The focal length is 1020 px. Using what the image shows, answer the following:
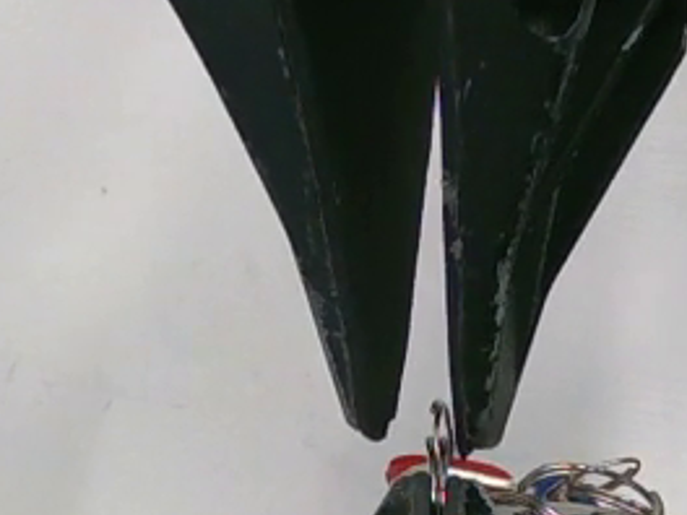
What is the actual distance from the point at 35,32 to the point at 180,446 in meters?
0.223

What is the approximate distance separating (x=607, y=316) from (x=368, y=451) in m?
0.102

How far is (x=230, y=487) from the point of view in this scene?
14.17 inches

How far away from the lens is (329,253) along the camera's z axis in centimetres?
14.9

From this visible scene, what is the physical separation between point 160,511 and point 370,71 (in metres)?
0.249

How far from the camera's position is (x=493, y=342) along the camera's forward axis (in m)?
0.147

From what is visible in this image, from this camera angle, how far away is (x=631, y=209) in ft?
1.296

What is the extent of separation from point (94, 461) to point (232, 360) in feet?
0.202

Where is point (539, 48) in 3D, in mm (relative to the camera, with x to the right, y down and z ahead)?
(23, -24, 119)

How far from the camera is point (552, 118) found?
12.6 centimetres

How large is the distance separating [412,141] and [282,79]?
1.52 inches

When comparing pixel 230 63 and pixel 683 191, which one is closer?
pixel 230 63

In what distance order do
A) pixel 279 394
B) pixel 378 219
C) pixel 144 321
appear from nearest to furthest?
pixel 378 219, pixel 279 394, pixel 144 321

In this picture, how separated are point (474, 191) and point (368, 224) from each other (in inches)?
1.01

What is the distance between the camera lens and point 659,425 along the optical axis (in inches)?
13.63

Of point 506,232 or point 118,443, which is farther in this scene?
point 118,443

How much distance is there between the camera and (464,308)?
0.145m

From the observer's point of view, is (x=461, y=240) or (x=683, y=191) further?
(x=683, y=191)

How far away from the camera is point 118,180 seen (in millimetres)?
441

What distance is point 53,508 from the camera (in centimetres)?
36.7

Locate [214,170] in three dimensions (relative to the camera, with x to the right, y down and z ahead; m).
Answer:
(-0.052, -0.035, 0.436)

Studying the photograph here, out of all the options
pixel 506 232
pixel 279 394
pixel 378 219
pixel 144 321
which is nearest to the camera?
pixel 506 232

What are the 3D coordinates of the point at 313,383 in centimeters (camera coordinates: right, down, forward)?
(-1.1, 4.7, 37.6)
